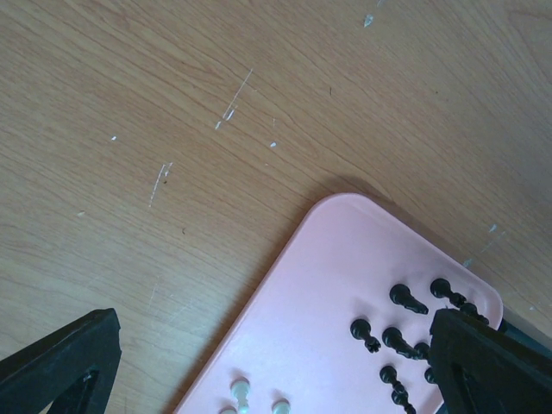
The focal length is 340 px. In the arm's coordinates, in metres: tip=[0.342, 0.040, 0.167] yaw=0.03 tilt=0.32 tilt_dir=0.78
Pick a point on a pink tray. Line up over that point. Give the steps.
Pink tray: pixel (290, 342)
Going straight down, the gripper lands at: (225, 211)
Gap right in the image ≈ 0.049 m
Gap up in the image ≈ -0.113 m
Image right, in the arm's axes = (cos(yaw), sin(yaw)) = (cos(0.03), sin(0.03)) = (1.000, 0.030)
Image up, in the arm's axes = (-sin(yaw), cos(yaw)) = (-0.030, 1.000)
Move = gap right * image right + gap up * image up = 0.049 * (1.000, 0.030) + (-0.113) * (-0.030, 1.000) = (0.052, -0.112) m
Goal = tip + move = (0.342, 0.040) + (0.052, -0.112) = (0.394, -0.072) m
Distance to move = sqrt(0.052^2 + (-0.112)^2) = 0.123 m
Lined up already (within 0.02 m)? 0.123 >= 0.02, so no
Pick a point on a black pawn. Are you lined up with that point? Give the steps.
Black pawn: pixel (401, 297)
Going straight down, the gripper lands at: (225, 211)
Gap right in the image ≈ 0.140 m
Gap up in the image ≈ -0.076 m
Image right, in the arm's axes = (cos(yaw), sin(yaw)) = (cos(0.03), sin(0.03)) = (1.000, 0.030)
Image up, in the arm's axes = (-sin(yaw), cos(yaw)) = (-0.030, 1.000)
Move = gap right * image right + gap up * image up = 0.140 * (1.000, 0.030) + (-0.076) * (-0.030, 1.000) = (0.142, -0.072) m
Goal = tip + move = (0.342, 0.040) + (0.142, -0.072) = (0.484, -0.032) m
Distance to move = sqrt(0.142^2 + (-0.072)^2) = 0.159 m
Lined up (within 0.02 m)? 0.159 >= 0.02, so no
